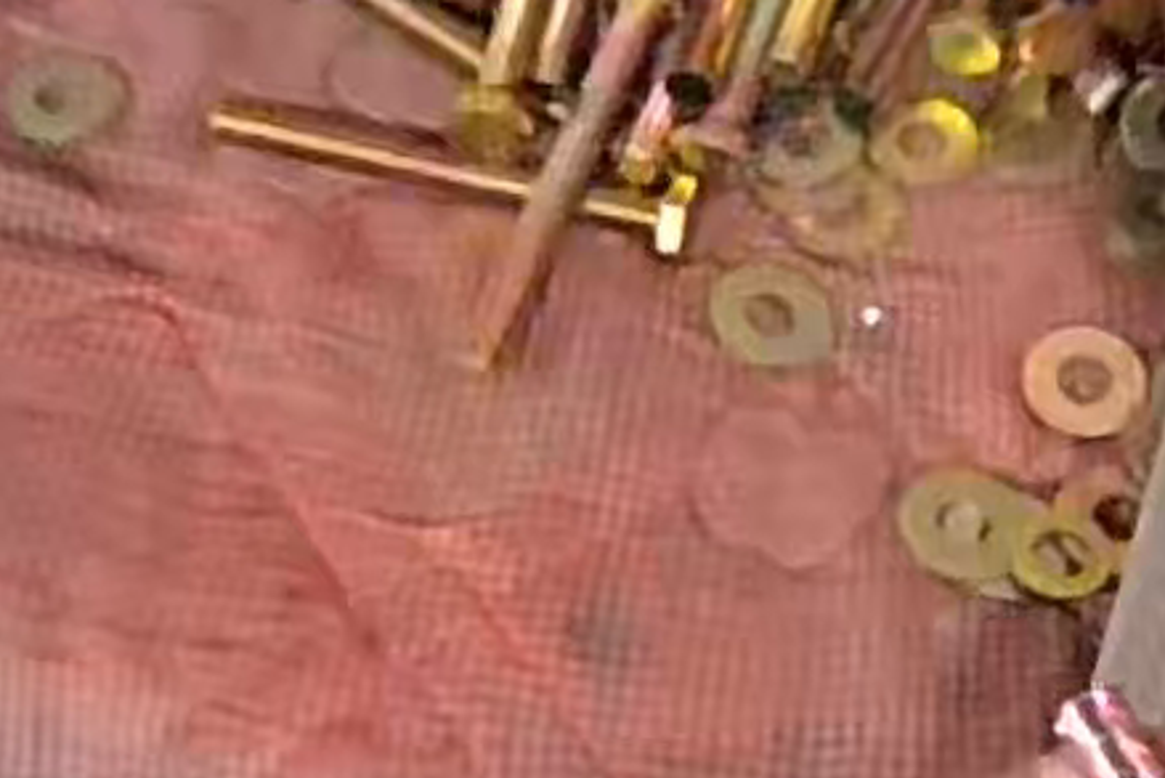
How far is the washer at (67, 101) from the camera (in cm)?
38.0
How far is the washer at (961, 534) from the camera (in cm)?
33.1
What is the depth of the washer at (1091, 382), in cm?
34.9
